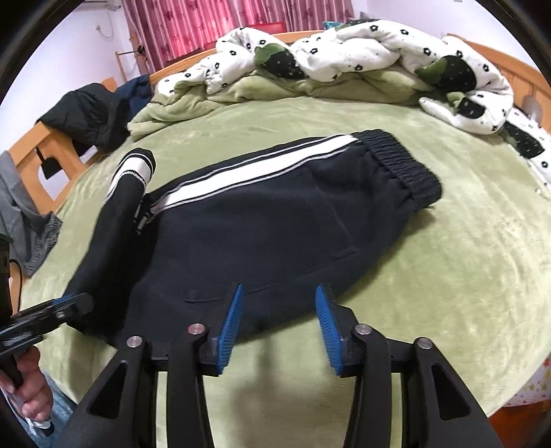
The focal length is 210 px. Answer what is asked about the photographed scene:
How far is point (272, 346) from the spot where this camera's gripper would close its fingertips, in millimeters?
67

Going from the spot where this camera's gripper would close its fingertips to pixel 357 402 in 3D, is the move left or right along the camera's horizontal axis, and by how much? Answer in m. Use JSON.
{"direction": "right", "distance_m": 0.022}

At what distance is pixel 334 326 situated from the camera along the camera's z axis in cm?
8.0

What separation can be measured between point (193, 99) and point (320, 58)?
46.6 cm

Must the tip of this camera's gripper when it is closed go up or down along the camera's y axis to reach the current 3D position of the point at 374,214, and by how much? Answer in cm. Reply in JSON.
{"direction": "up", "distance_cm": 5.7}

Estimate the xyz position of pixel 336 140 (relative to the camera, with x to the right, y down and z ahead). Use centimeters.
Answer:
(7.9, -13.2, 26.7)

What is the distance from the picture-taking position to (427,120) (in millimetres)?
403

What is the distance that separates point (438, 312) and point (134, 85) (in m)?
1.32

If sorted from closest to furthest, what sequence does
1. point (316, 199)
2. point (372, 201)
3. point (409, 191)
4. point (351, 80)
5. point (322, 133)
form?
point (409, 191) < point (372, 201) < point (316, 199) < point (322, 133) < point (351, 80)

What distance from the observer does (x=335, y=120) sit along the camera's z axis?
424 mm

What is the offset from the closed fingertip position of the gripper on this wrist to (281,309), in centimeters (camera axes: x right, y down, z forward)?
(0.1, 2.6, 4.3)

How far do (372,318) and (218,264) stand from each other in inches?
6.14

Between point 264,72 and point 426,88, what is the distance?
0.53 metres

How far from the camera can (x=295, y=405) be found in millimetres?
127

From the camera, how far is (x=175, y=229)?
249 mm

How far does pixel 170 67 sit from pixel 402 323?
1.24 m

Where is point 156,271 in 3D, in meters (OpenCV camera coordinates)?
(-0.142, 0.042, 0.214)

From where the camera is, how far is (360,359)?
0.06 metres

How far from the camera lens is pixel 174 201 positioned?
28.2 cm

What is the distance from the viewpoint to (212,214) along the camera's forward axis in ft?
0.82

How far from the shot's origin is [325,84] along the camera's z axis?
0.52 meters

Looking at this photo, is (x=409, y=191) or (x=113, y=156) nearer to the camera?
(x=409, y=191)

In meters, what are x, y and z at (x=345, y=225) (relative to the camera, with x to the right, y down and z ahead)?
(0.067, -0.010, 0.208)

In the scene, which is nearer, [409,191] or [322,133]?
[409,191]

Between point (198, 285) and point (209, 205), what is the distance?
10.7 cm

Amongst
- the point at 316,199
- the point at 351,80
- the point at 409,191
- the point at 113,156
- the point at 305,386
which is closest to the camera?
the point at 305,386

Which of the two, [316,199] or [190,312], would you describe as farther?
[316,199]
